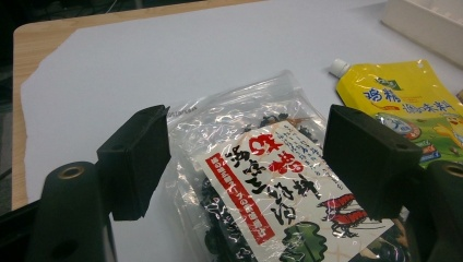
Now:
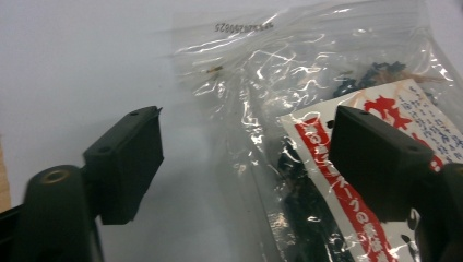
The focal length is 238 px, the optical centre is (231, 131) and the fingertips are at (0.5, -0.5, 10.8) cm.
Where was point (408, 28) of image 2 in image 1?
[285, 93]
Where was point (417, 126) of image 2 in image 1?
[286, 146]
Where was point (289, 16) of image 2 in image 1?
[206, 100]
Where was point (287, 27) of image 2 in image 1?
[204, 106]
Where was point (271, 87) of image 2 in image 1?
[189, 142]
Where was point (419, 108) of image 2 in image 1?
[289, 136]
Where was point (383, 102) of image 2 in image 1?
[263, 136]
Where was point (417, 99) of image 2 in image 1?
[288, 131]
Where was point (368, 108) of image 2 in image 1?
[252, 142]
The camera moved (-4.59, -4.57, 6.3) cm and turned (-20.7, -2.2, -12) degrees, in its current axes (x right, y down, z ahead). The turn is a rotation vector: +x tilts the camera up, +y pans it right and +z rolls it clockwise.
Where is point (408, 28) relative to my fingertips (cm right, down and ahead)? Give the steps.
Match in image 1: (285, 93)
Lens distortion: small
Without the rotation = (285, 93) rotated by (20.7, 2.2, 12) degrees = (320, 10)
Disparity in x = 320 − 408 = -88 px
Pixels from centre = 320 − 231 = 89 px
Depth = (focal length × move right − pixels from centre × move ahead) / disparity = (238 × (-4.59) − 89 × 6.3) / (-88) = (-1092.42 − 560.7) / (-88) = -1653.12 / (-88) = 18.8 cm
Right of the camera ≈ 14.2 cm
Down from the camera ≈ -8.2 cm
Offset = (right, down, depth) − fingertips = (14.2, -8.2, 18.8) − (0.5, -0.5, 10.8) = (13.7, -7.7, 8.0) cm
Between the fingers? no
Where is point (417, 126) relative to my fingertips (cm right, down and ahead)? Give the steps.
Match in image 1: (286, 146)
Lens distortion: small
Without the rotation = (286, 146) rotated by (20.7, 2.2, 12) degrees = (303, 71)
Disparity in x = 303 − 417 = -114 px
Pixels from centre = 303 − 231 = 72 px
Depth = (focal length × move right − pixels from centre × move ahead) / disparity = (238 × (-4.59) − 72 × 6.3) / (-114) = (-1092.42 − 453.6) / (-114) = -1546.02 / (-114) = 13.6 cm
Right of the camera ≈ 10.8 cm
Down from the camera ≈ -0.3 cm
Offset = (right, down, depth) − fingertips = (10.8, -0.3, 13.6) − (0.5, -0.5, 10.8) = (10.3, 0.2, 2.8) cm
Between the fingers? no
